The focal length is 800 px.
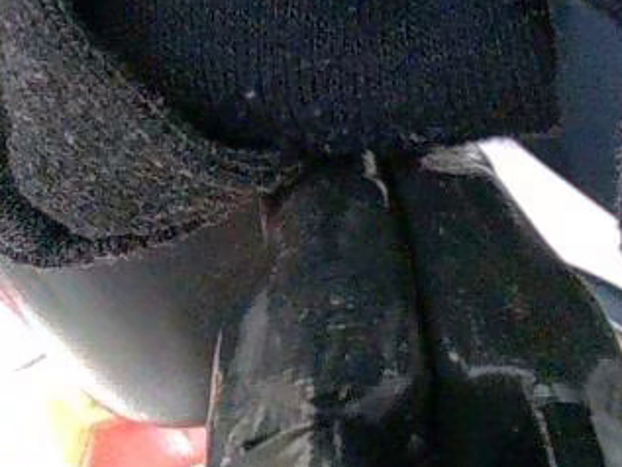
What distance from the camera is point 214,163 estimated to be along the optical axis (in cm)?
7.1

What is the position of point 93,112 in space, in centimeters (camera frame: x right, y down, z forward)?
(-2.0, -1.1, 7.1)

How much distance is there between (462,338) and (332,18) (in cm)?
3.0

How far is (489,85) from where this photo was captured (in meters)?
0.07

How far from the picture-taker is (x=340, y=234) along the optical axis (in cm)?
6.7

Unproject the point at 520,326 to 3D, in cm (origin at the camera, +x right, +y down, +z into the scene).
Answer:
(1.6, 0.7, 6.1)

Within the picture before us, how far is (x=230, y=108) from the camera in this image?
0.07m

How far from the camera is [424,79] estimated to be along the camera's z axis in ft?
0.23

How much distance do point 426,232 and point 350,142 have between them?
1.1 centimetres

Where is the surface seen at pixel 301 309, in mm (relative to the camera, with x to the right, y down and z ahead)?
(-1, 6, 62)

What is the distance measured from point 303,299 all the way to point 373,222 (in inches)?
0.44

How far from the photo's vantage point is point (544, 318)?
0.205 ft

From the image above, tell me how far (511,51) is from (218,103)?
26 mm

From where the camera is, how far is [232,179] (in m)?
0.07

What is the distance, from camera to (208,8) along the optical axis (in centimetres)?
6.9

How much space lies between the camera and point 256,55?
6.8 centimetres
